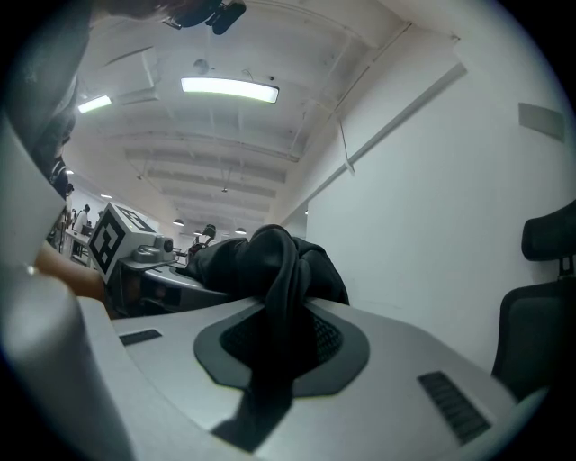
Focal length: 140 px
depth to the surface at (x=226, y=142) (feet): 8
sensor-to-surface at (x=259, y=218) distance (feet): 16
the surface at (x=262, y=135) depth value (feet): 8
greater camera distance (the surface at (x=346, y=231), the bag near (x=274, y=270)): surface at (x=346, y=231)
